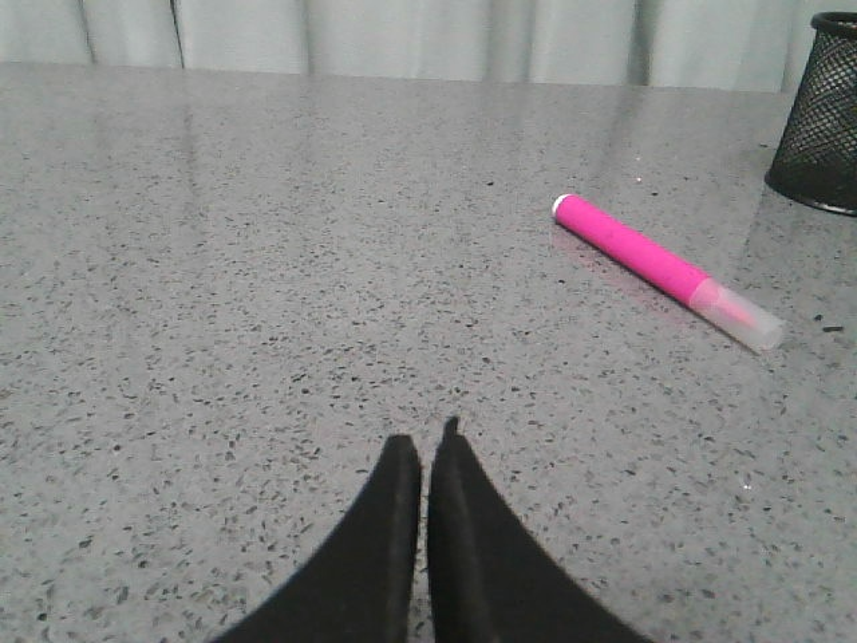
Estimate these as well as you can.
1. From the jaws, how far left or right is the pen in centimetres? Digits only. Count right as positive.
11
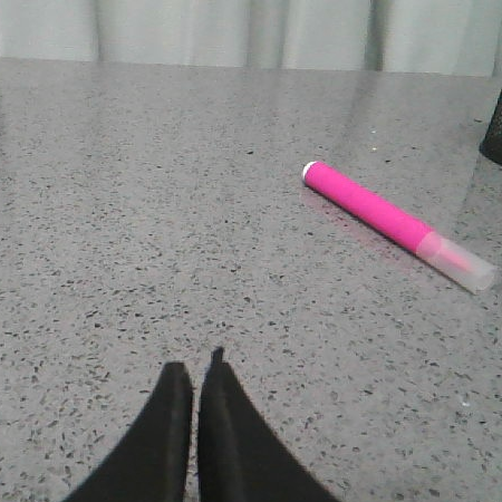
2. From the jaws, how far left or right is the pen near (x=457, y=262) in centimetres? Digits only. Count right as positive.
13
